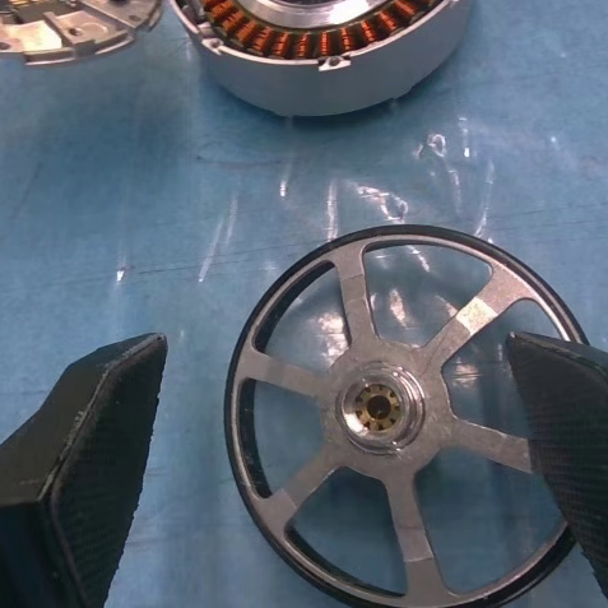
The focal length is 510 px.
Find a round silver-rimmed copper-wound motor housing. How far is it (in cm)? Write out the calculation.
Position in the image: (292, 54)
Endpoints: (200, 56), (449, 56)
Span in pixels = 449 - 200 = 249 px
Physical span ≈ 7.0 cm
Distance = focal length × physical span / span in pixels = 510 × 7.0 / 249 = 14.3 cm
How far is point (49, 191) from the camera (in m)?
0.173
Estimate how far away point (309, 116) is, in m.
0.156
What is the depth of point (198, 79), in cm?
16.9
